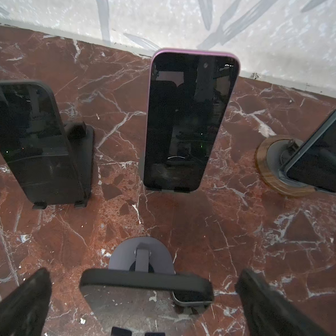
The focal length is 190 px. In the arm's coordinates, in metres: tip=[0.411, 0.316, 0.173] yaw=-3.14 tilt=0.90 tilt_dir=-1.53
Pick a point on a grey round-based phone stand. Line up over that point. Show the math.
Grey round-based phone stand: at (140, 255)
Going straight down, the gripper lands at: (139, 277)
Offset right in the image ≈ -0.006 m
Offset up in the image ≈ 0.014 m
Image right, in the arm's axes = (cos(yaw), sin(yaw)) = (cos(-3.14), sin(-3.14)) = (-1.000, -0.002)
Image up, in the arm's axes = (-sin(yaw), cos(yaw)) = (0.002, -1.000)
Move = offset right · image right + offset up · image up = -0.006 · (-1.000, -0.002) + 0.014 · (0.002, -1.000) = (0.006, -0.014) m
Target = tip + move = (0.411, 0.316) + (0.006, -0.014) = (0.417, 0.302) m
Distance to move = √(0.006² + (-0.014)²) = 0.015 m
Lined up before moving (within 0.02 m)? 0.015 < 0.02, so yes
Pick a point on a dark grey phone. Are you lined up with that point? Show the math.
Dark grey phone: at (146, 286)
Going straight down, the gripper lands at: (139, 277)
Offset right in the image ≈ 0.003 m
Offset up in the image ≈ -0.003 m
Image right, in the arm's axes = (cos(yaw), sin(yaw)) = (cos(-3.14), sin(-3.14)) = (-1.000, -0.002)
Image up, in the arm's axes = (-sin(yaw), cos(yaw)) = (0.002, -1.000)
Move = offset right · image right + offset up · image up = 0.003 · (-1.000, -0.002) + (-0.003) · (0.002, -1.000) = (-0.003, 0.003) m
Target = tip + move = (0.411, 0.316) + (-0.003, 0.003) = (0.408, 0.319) m
Distance to move = √((-0.003)² + 0.003²) = 0.004 m
Lined up (within 0.02 m)? 0.004 < 0.02, so yes
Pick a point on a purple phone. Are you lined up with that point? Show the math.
Purple phone: at (188, 116)
Going straight down, the gripper lands at: (139, 277)
Offset right in the image ≈ 0.043 m
Offset up in the image ≈ 0.121 m
Image right, in the arm's axes = (cos(yaw), sin(yaw)) = (cos(-3.14), sin(-3.14)) = (-1.000, -0.002)
Image up, in the arm's axes = (-sin(yaw), cos(yaw)) = (0.002, -1.000)
Move = offset right · image right + offset up · image up = 0.043 · (-1.000, -0.002) + 0.121 · (0.002, -1.000) = (-0.043, -0.121) m
Target = tip + move = (0.411, 0.316) + (-0.043, -0.121) = (0.368, 0.195) m
Distance to move = √((-0.043)² + (-0.121)²) = 0.128 m
Lined up (within 0.02 m)? 0.128 ≥ 0.02, so no
